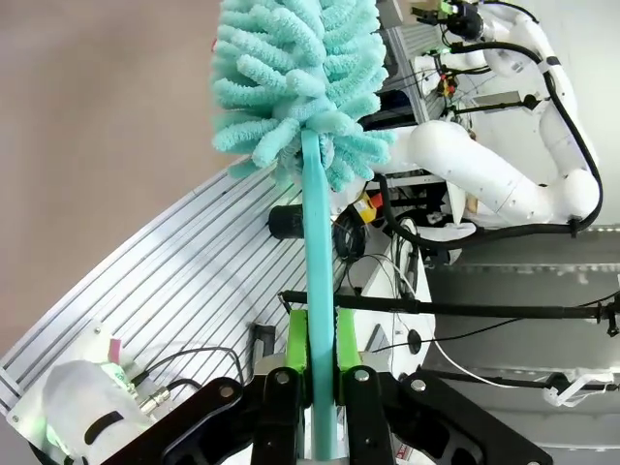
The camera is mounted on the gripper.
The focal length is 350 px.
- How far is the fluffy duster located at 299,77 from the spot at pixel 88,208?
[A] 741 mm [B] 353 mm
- [B]
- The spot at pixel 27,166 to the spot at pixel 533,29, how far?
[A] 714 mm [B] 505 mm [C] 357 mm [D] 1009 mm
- [D]
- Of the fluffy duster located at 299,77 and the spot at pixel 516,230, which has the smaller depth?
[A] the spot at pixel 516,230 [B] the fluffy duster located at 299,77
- [B]
